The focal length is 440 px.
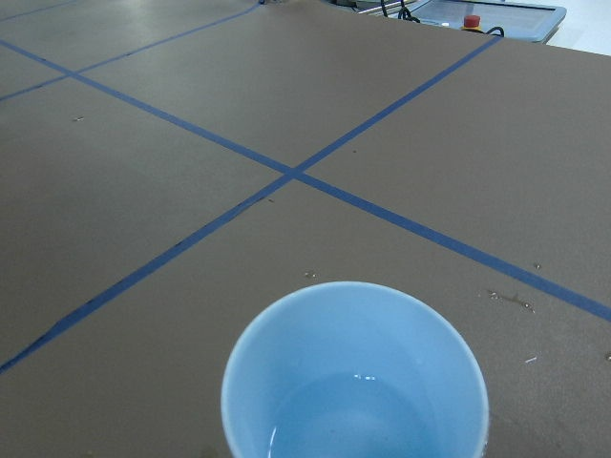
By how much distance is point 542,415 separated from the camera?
0.659 ft

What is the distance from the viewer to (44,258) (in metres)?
0.306

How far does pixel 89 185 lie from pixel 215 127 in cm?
13.0

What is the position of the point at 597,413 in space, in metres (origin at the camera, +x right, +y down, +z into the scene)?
(0.133, 0.085, 0.200)

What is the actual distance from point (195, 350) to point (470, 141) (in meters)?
0.288

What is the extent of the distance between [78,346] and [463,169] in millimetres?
299

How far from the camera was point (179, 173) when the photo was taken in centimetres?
37.8

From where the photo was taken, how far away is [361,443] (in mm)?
183

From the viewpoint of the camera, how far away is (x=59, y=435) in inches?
8.21

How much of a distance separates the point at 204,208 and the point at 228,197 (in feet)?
0.069

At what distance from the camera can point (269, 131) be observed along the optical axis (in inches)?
16.66

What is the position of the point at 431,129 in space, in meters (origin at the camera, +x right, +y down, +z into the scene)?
(0.115, -0.090, 0.406)

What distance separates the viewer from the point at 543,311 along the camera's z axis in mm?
244

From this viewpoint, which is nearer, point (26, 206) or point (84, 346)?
point (84, 346)

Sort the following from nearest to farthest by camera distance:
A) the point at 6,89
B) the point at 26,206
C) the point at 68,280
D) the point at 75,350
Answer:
the point at 75,350
the point at 68,280
the point at 26,206
the point at 6,89

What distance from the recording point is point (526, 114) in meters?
0.416

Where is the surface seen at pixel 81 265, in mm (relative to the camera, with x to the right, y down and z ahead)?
(-151, 26, 297)

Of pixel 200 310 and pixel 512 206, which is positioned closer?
pixel 200 310

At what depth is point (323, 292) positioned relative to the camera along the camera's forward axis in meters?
0.157

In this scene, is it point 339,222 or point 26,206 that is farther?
point 26,206

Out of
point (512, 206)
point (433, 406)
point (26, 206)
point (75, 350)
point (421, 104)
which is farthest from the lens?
point (421, 104)

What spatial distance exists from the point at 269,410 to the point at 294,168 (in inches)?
9.08

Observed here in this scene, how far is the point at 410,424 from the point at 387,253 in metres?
0.127
